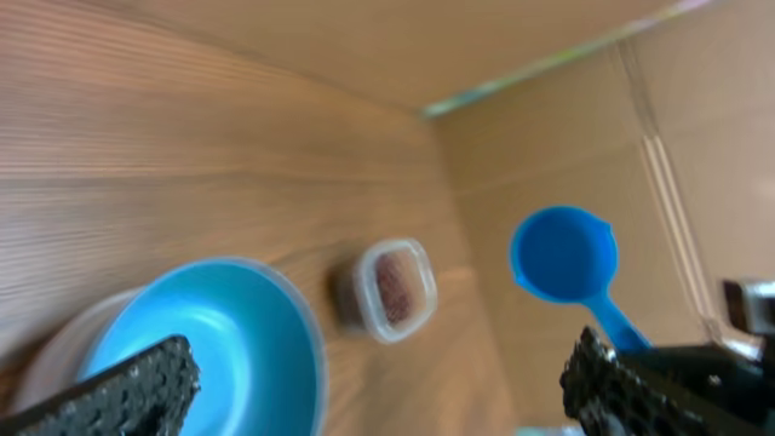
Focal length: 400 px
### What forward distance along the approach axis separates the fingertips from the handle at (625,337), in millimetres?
About 189 mm.

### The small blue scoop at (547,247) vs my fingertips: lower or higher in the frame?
Higher.

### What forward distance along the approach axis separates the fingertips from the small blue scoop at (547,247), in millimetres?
About 244 mm.

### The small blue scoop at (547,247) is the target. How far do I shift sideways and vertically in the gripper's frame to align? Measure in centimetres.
14.7 cm right, 11.2 cm down.

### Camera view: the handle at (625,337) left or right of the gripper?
Right.

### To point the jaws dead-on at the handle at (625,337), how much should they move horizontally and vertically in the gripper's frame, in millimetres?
206 mm right, 169 mm down.

